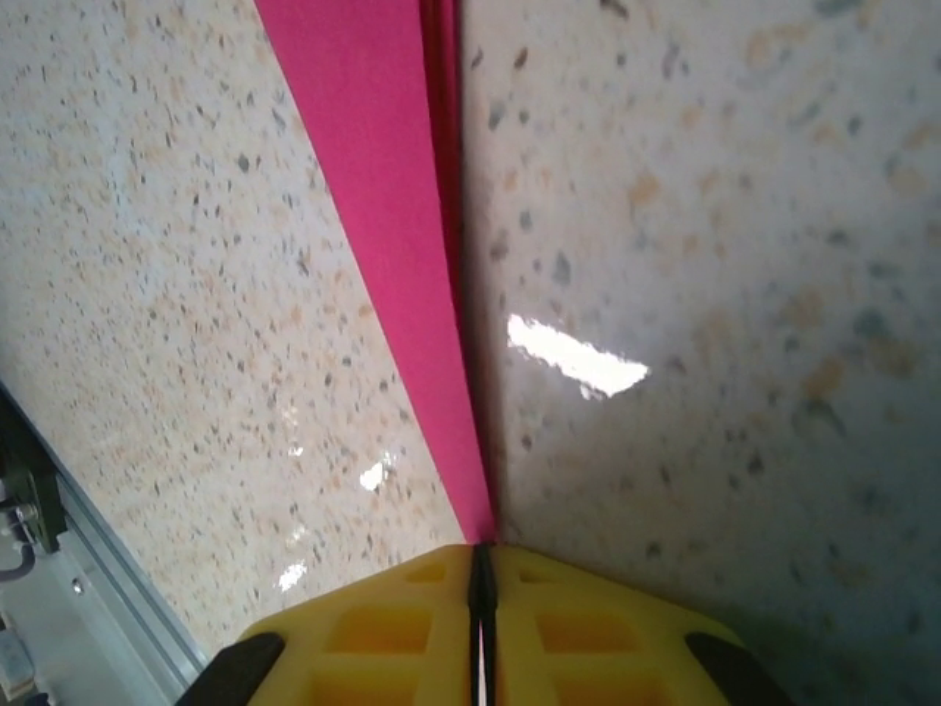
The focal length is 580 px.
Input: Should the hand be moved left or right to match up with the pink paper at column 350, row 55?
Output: left
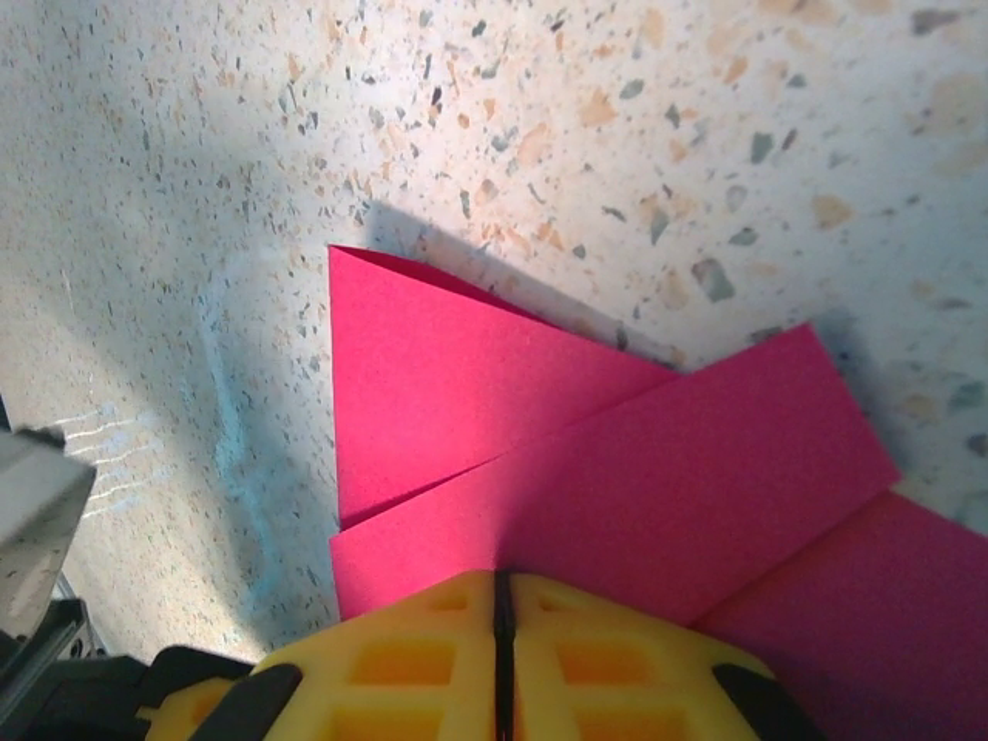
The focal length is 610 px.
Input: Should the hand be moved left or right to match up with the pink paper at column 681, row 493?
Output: right
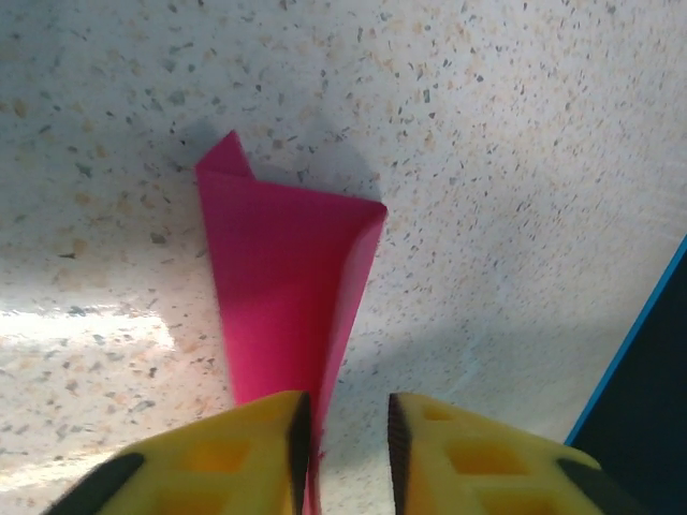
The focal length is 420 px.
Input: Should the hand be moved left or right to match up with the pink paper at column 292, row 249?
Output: left
